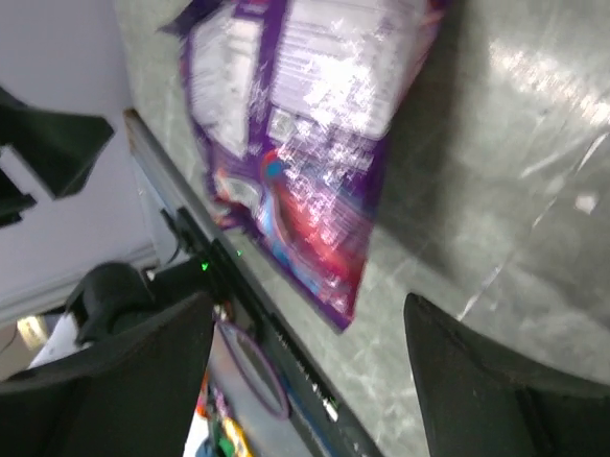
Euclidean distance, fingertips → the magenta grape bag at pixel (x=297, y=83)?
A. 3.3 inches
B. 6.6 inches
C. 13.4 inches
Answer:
A
